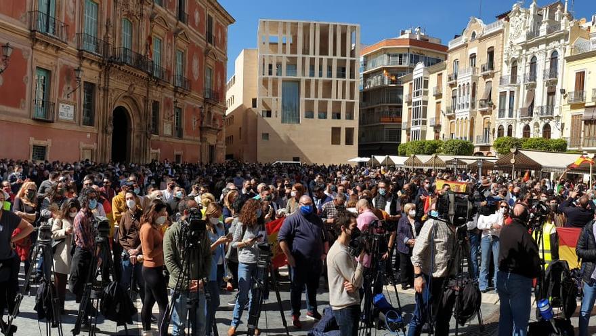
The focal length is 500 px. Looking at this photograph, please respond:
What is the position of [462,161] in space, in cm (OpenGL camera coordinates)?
(1082, 45, -3316)

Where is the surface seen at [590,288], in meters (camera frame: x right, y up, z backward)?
(3.66, -1.50, -6.28)

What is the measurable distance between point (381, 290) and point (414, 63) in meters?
68.0

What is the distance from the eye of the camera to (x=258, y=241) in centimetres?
707

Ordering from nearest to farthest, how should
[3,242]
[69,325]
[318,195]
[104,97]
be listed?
[3,242]
[69,325]
[318,195]
[104,97]

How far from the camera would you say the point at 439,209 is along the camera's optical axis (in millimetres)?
5816

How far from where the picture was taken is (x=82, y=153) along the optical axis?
24.7 metres

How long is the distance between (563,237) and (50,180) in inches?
428

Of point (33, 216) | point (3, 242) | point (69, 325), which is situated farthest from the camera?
point (33, 216)

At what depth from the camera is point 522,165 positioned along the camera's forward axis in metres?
23.8

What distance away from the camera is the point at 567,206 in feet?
34.2

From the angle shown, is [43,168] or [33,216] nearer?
[33,216]

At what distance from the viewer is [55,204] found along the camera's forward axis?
775 centimetres

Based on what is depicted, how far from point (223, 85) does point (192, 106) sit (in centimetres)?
767

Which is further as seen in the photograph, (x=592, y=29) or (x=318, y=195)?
(x=592, y=29)

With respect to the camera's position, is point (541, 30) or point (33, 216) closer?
point (33, 216)

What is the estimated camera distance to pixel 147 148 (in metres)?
30.9

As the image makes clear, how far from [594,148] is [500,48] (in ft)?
45.7

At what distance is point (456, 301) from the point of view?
5.61m

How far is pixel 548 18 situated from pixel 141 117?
3304 cm

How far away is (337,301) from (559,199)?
33.0 ft

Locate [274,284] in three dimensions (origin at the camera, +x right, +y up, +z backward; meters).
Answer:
(-0.29, -1.46, -6.33)

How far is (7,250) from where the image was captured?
18.9ft
